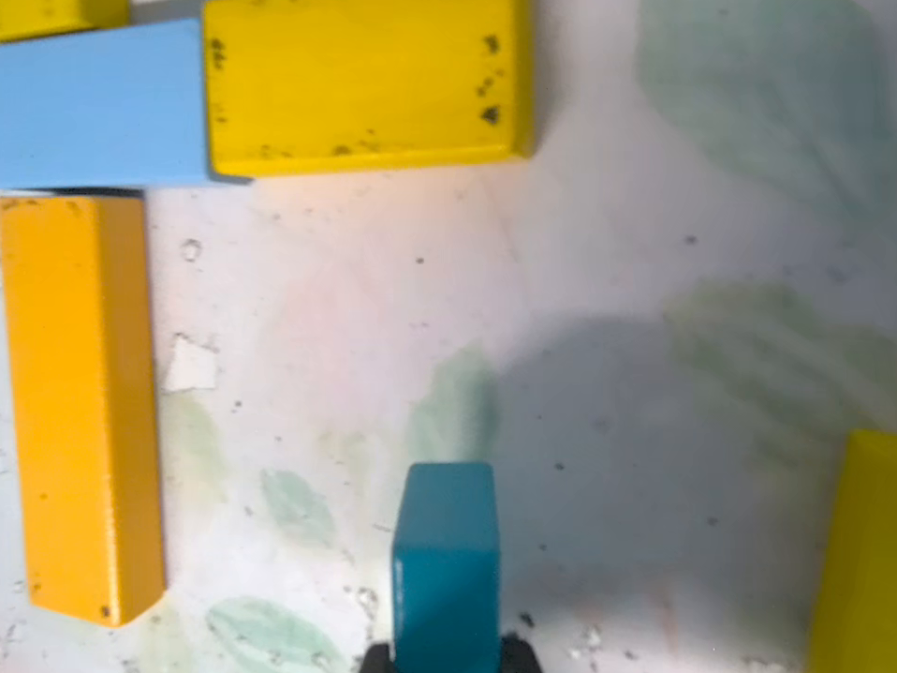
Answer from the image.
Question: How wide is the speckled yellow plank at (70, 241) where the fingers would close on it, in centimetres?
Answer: 3.3 centimetres

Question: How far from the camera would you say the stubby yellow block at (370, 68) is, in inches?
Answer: 4.2 inches

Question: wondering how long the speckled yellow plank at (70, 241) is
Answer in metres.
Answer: 0.091 metres

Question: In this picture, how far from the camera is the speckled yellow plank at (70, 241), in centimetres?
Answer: 13.5 centimetres

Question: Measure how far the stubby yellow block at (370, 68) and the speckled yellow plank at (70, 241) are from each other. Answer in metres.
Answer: 0.077 metres

